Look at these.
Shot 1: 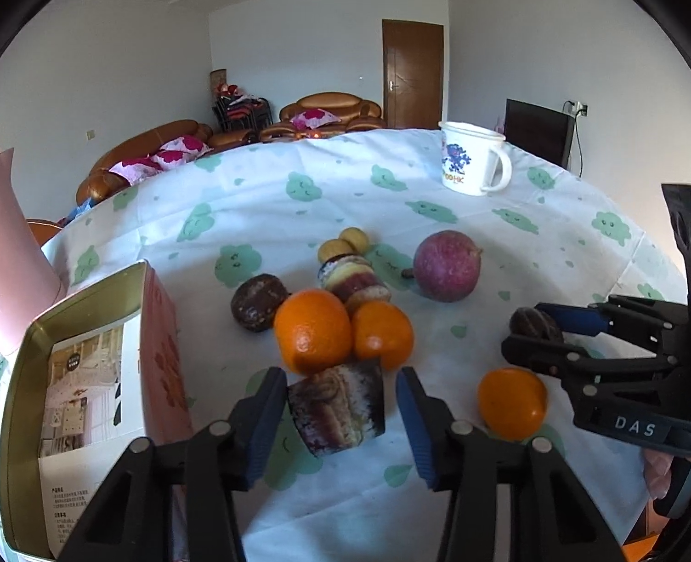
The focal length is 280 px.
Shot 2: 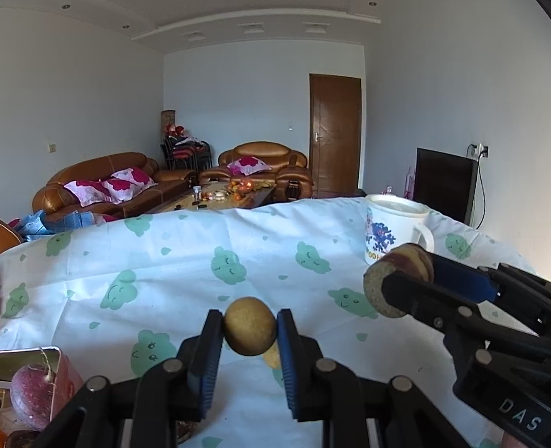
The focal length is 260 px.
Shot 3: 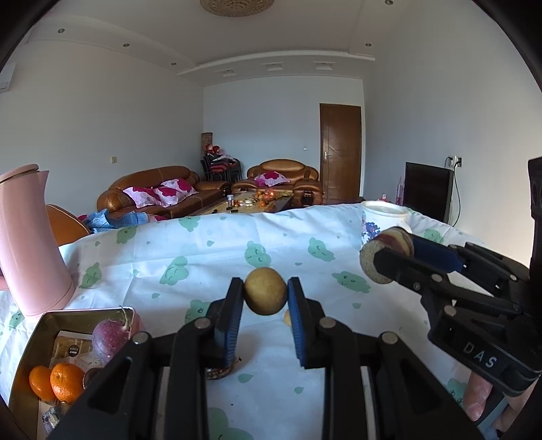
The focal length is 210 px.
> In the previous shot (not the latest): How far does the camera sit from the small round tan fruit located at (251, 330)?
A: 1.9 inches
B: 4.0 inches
B
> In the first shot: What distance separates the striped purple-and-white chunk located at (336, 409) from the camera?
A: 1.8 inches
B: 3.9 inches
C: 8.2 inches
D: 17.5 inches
B
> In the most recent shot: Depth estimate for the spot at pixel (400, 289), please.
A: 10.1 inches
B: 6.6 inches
A
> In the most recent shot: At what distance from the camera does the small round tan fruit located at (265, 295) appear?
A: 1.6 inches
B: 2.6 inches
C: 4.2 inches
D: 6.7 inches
C
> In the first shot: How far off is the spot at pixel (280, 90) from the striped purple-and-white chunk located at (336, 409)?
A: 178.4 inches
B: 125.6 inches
A
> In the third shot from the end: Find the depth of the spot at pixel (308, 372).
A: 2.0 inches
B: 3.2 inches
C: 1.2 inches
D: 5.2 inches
D
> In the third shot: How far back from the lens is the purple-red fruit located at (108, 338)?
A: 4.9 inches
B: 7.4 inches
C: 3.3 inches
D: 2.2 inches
A
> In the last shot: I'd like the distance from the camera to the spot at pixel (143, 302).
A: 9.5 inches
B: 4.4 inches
A
